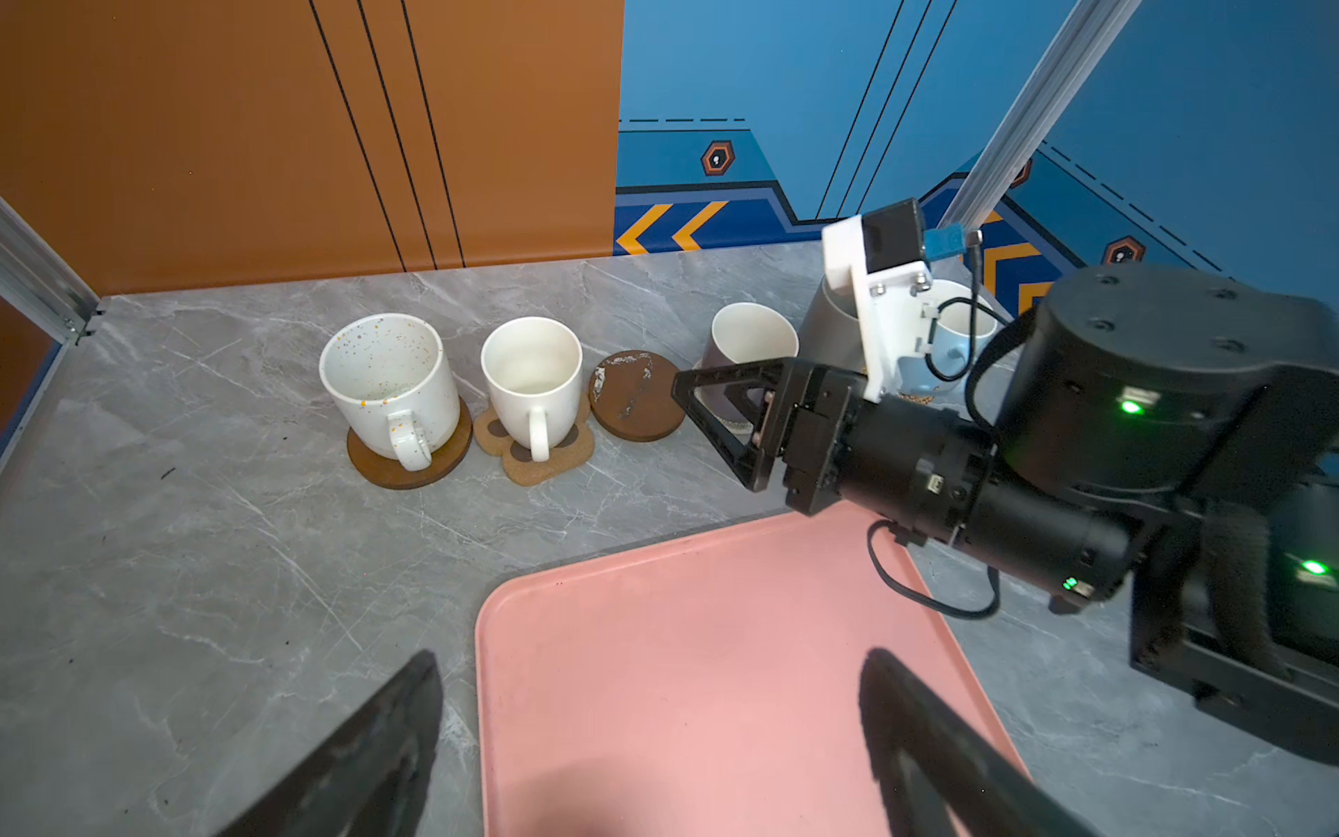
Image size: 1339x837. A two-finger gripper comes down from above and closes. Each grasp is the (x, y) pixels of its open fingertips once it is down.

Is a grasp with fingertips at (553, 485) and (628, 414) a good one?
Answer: No

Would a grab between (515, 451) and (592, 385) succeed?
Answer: Yes

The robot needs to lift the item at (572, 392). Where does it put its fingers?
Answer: [[487, 420], [590, 404]]

